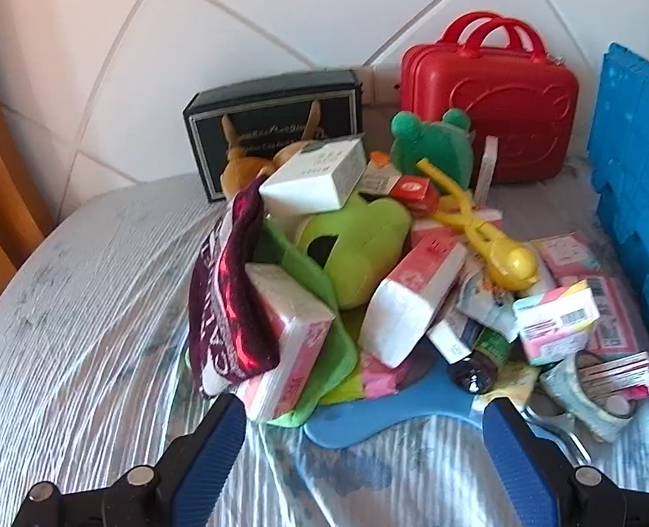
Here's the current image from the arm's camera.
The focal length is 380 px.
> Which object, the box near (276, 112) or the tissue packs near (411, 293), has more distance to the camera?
box
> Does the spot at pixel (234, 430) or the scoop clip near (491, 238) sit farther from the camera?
scoop clip near (491, 238)
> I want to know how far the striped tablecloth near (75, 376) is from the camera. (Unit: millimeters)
388
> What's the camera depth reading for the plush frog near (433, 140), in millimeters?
426
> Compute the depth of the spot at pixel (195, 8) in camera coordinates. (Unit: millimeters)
486
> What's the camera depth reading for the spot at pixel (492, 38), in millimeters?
498
